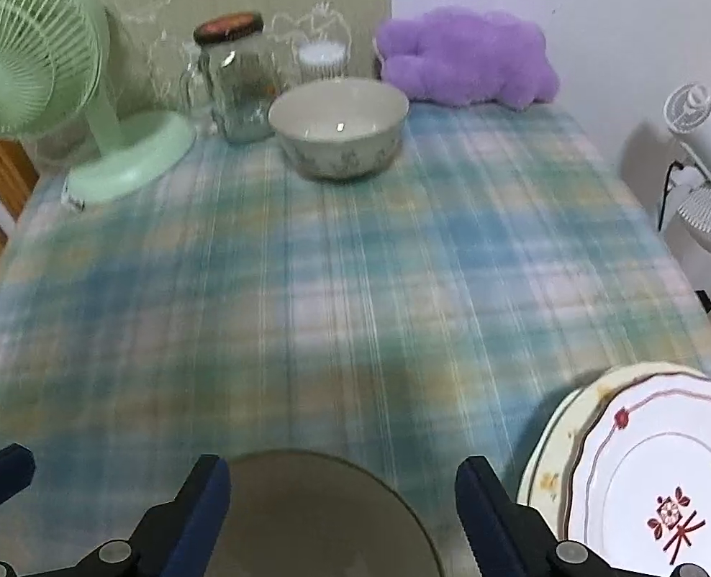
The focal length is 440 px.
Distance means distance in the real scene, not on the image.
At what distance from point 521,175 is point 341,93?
192 mm

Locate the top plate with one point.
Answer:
[698,492]

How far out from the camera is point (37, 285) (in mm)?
358

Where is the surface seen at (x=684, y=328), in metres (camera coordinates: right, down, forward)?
(0.273, 0.022, 0.293)

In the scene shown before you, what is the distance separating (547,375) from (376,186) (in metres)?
0.23

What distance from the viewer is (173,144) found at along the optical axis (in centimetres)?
45.9

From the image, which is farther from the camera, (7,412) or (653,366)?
(7,412)

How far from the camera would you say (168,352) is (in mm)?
301

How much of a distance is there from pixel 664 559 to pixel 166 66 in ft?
2.26

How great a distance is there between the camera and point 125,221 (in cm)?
40.0

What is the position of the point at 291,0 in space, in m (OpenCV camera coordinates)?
(-0.072, -0.355, 0.455)

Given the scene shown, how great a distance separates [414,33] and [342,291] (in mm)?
346

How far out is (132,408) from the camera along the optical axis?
0.898 feet

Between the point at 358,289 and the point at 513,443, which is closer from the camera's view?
the point at 513,443

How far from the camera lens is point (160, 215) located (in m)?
0.40

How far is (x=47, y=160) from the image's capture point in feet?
1.77

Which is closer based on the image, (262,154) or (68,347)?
(68,347)

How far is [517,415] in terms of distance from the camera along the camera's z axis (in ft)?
0.85
